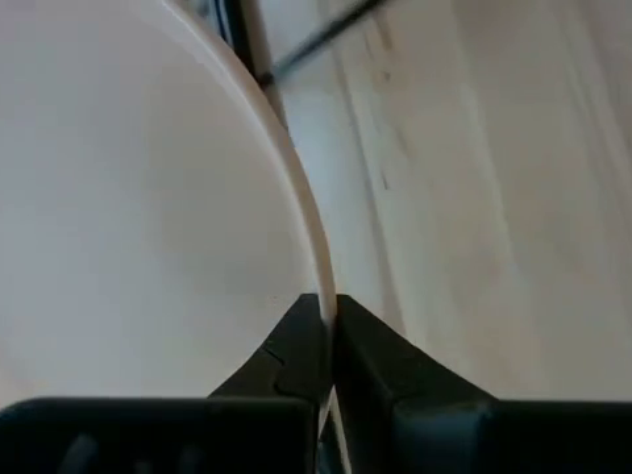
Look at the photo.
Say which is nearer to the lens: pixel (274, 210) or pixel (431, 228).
Pixel (274, 210).
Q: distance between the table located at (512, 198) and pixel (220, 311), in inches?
8.1 inches.
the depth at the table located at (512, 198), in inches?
10.2 inches.
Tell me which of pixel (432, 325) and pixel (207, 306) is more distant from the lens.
Pixel (432, 325).
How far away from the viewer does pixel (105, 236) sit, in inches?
5.1 inches.
